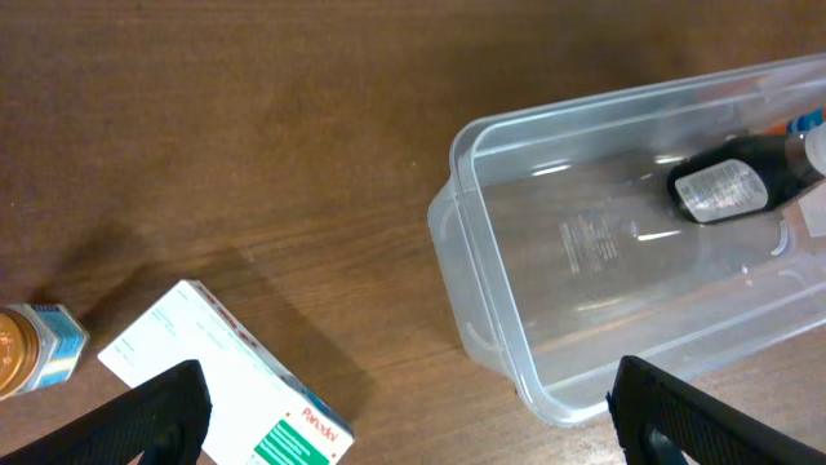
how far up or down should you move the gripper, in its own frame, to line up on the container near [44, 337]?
5.0 cm down
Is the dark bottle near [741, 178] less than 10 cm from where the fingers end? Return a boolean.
False
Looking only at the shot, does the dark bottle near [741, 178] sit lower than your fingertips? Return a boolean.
False
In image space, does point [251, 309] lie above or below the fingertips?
Above
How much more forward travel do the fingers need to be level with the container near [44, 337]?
7.3 cm
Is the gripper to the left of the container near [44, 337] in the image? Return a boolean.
False
